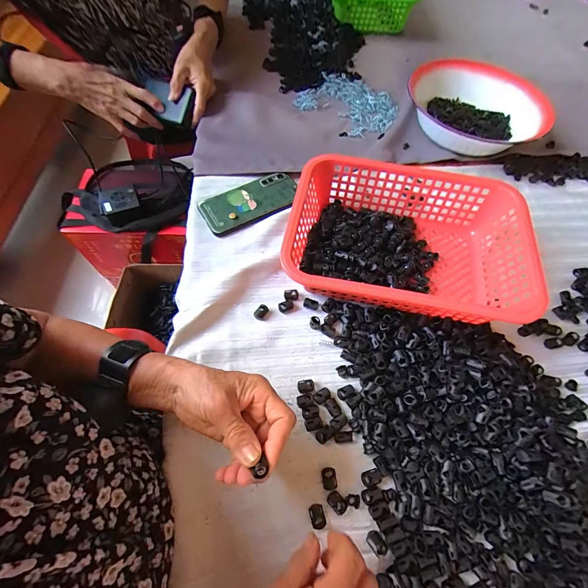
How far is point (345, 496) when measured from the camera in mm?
315

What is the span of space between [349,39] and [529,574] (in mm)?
973

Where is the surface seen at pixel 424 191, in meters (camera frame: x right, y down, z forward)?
(0.190, -0.150, 0.449)

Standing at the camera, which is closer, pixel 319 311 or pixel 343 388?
pixel 343 388

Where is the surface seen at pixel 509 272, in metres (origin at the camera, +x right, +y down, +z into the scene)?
(0.271, -0.027, 0.387)

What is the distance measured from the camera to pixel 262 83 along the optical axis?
0.61m

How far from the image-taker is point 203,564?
28.3 cm

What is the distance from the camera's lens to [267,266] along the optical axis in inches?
16.84

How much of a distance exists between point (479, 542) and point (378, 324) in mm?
236

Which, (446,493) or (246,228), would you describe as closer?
(446,493)

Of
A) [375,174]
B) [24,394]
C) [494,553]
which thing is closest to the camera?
[24,394]

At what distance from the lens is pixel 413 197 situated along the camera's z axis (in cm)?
45.9

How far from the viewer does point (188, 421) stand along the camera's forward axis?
0.28 m

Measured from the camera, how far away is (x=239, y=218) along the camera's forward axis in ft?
1.53

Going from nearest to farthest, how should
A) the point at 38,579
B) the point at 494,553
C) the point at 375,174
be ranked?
the point at 38,579 → the point at 494,553 → the point at 375,174

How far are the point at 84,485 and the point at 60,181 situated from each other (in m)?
0.75

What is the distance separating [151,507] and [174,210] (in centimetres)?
59.8

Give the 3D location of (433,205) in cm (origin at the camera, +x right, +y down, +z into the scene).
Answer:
(20.9, -13.2, 46.3)

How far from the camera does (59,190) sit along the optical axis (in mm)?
716

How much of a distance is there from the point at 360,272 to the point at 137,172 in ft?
2.19

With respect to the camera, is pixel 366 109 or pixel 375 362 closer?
pixel 375 362

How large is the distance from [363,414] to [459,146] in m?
0.49

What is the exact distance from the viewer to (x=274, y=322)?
405 millimetres
